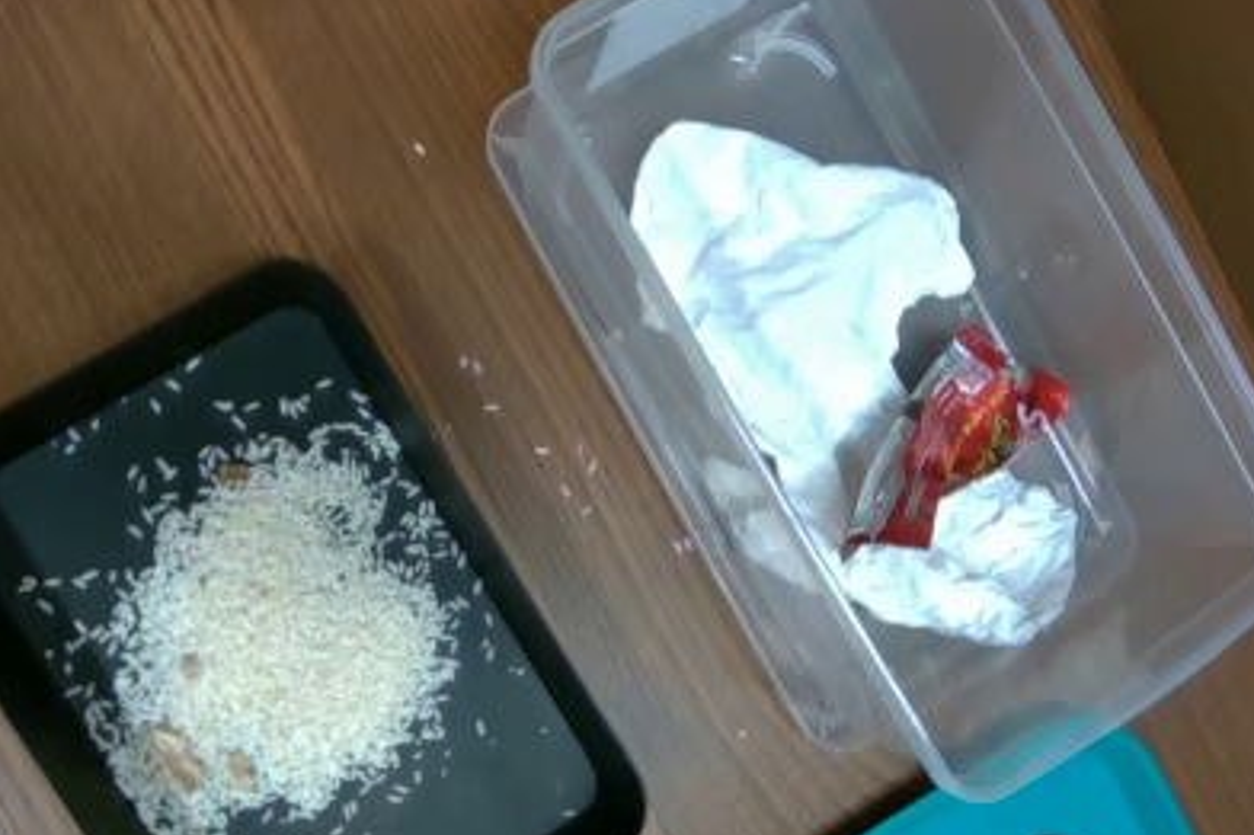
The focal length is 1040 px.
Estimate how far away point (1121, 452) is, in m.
0.463
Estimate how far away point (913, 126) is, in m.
0.467
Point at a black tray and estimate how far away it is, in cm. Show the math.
Pixel: (11, 510)
Edge pixels: (62, 796), (485, 525)
Apparent span = √((485 − 62)² + (796 − 525)²) = 502 px
Real span ≈ 20.0 cm
Depth = focal length × real span ÷ apparent span = 1040 × 20.0 ÷ 502 = 41.4 cm
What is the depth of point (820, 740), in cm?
46.4
